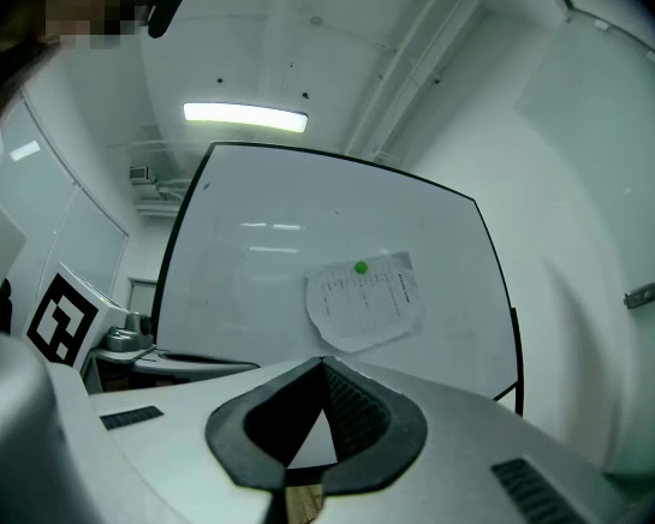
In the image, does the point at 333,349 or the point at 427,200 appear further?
the point at 427,200

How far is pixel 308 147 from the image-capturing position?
2418mm

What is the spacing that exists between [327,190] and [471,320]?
61.6 cm

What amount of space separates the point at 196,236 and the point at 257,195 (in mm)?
190

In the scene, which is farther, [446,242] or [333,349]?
[446,242]

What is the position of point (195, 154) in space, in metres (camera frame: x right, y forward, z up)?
(-1.934, 2.110, 1.613)

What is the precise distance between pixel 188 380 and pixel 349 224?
0.471 m

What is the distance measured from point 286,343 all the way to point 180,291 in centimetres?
25.5

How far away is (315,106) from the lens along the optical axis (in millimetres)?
1893

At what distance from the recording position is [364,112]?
1821 millimetres

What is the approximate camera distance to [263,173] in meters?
0.492

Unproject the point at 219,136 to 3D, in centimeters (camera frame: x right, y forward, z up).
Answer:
(-146.1, 199.0, 173.5)

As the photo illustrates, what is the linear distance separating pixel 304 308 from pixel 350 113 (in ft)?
8.547

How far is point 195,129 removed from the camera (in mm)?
1800

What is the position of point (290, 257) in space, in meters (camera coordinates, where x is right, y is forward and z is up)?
(-0.086, 0.414, 0.010)

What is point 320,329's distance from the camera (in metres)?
0.364

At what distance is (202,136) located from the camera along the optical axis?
1.922 m

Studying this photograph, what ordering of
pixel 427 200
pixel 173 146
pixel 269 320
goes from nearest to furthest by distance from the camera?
pixel 269 320 → pixel 427 200 → pixel 173 146

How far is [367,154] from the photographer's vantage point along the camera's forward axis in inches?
86.57

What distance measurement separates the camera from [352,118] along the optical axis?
2.043 meters

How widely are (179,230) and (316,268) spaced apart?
35.3 centimetres

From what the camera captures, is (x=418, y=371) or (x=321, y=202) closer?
(x=418, y=371)

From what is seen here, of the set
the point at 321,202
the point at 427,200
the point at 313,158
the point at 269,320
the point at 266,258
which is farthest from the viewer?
the point at 427,200
